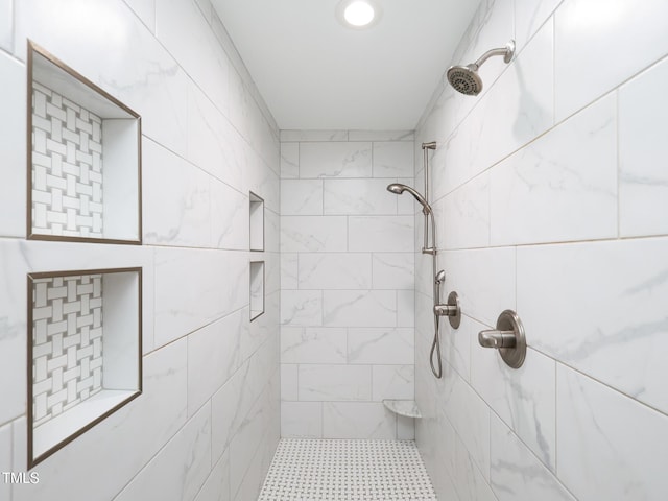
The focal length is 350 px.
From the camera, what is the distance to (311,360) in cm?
266

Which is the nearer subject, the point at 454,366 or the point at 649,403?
the point at 649,403

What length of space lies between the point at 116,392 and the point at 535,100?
1259 mm

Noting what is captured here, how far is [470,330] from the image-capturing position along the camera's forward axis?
55.7 inches

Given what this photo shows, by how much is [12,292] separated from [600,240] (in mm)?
1003

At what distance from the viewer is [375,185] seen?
8.73ft

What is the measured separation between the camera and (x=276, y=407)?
249 centimetres

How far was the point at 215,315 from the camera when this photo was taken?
133 centimetres

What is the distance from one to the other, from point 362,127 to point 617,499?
2433mm

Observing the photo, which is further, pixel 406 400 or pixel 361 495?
pixel 406 400

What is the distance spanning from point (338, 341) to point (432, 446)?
0.93 meters

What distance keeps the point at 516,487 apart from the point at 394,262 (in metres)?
1.75

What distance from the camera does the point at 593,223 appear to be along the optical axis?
0.69 meters

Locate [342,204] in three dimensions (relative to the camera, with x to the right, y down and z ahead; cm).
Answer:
(7, -35, 266)

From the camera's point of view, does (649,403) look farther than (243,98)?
No

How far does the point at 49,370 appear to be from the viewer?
0.66 meters

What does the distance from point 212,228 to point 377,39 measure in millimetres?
1083

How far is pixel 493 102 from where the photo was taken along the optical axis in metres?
1.17

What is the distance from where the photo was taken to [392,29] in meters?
1.46

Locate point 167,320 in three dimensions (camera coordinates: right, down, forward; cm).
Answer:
(-47, 20, 98)

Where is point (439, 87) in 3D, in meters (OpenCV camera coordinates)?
(0.58, -0.90, 1.92)

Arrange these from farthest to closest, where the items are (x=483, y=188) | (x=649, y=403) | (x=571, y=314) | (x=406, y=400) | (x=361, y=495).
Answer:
(x=406, y=400), (x=361, y=495), (x=483, y=188), (x=571, y=314), (x=649, y=403)

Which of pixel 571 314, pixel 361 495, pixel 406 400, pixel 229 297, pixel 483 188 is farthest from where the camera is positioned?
pixel 406 400
